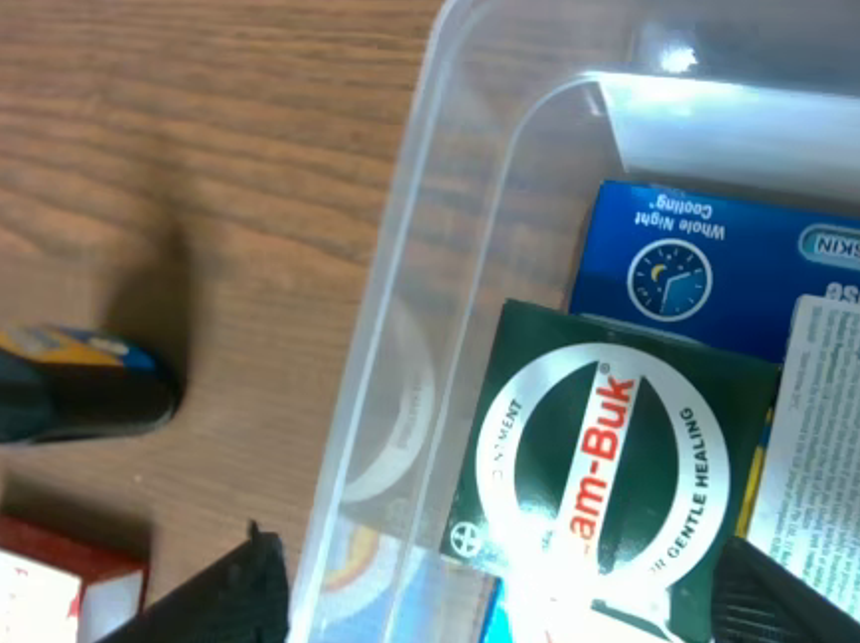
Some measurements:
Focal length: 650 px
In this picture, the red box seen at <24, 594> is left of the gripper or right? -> Going by the photo, left.
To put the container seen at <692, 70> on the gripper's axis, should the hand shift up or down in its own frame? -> It's up.
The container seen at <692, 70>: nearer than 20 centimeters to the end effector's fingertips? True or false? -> True
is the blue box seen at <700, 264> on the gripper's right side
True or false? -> True
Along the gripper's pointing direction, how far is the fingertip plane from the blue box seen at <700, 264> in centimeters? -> 7.6 centimeters from the fingertips.
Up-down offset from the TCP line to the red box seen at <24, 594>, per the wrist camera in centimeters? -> 10.3 centimeters down in the wrist view.
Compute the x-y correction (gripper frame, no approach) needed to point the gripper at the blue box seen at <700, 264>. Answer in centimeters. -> Go 4.7 centimeters right and 2.7 centimeters up.
